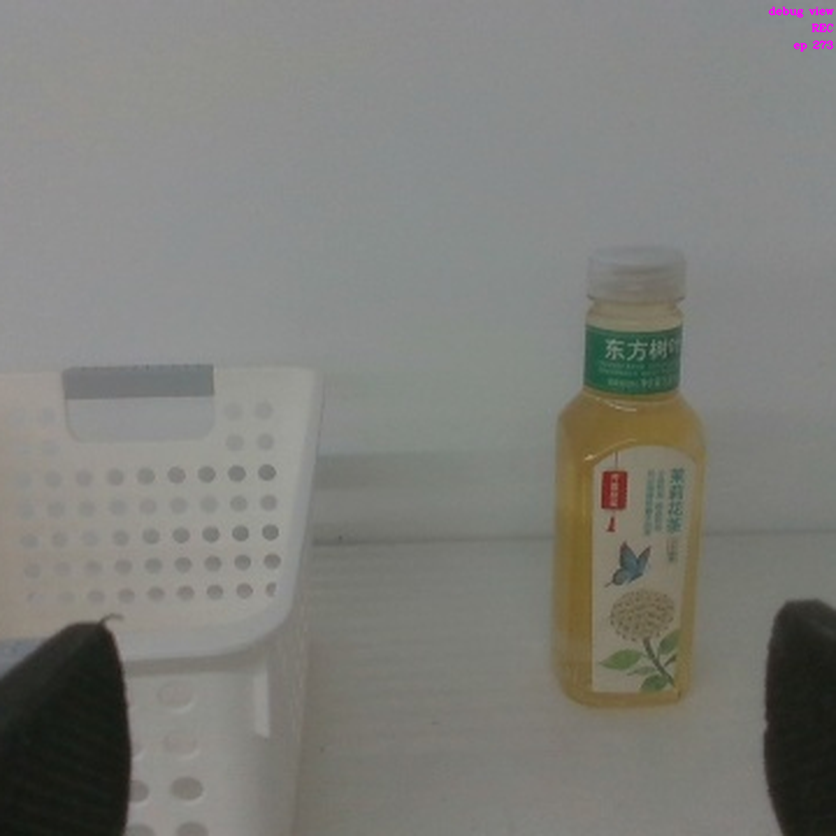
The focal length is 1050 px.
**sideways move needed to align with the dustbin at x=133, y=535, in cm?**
Left: 14 cm

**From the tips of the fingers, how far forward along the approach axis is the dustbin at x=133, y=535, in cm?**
37 cm

